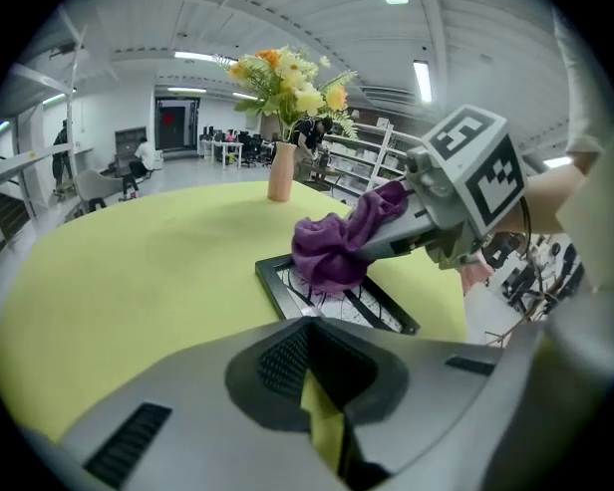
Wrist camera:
(1) What's the camera's distance to the cloth seen at x=333, y=250 in millimeters?
Solution: 159 mm
(2) What's the depth of point x=405, y=122 in this frame in millimeters?
Solution: 2811 mm
(3) The cloth seen at x=333, y=250 to point x=188, y=311, how far in millimeters?
Solution: 154 mm
(4) Does point x=188, y=311 lie beyond 210 mm of the camera? Yes or no?
Solution: no
